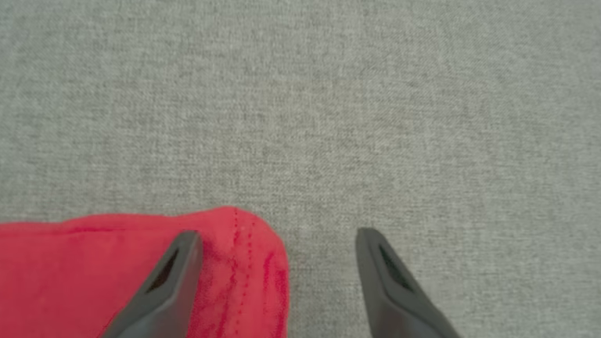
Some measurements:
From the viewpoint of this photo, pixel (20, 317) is 9.2 centimeters away.
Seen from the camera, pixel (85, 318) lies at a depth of 9.6 centimeters.
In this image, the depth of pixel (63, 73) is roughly 12.1 centimeters.
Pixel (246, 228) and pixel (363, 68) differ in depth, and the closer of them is pixel (246, 228).
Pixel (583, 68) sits 19.1 centimeters from the camera.
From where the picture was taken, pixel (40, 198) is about 10.4 centimeters away.
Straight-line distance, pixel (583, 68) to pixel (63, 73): 21.7 centimeters.
